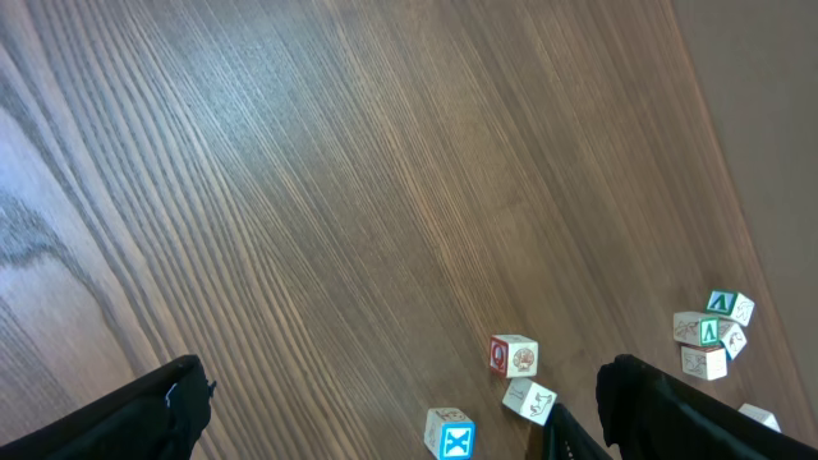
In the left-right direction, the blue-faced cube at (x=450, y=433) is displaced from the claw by 3.3 cm to the right.
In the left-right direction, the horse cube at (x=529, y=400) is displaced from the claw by 10.4 cm to the right.
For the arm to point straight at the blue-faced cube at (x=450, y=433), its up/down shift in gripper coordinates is 21.7 cm down.
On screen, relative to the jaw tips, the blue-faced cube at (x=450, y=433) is lower.
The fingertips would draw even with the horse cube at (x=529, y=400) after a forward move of 18.4 cm.
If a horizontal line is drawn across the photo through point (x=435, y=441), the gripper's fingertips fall above it.
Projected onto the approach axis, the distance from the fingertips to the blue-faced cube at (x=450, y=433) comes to 15.3 cm.
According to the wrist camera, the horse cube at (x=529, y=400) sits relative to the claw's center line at 21.5 cm down.
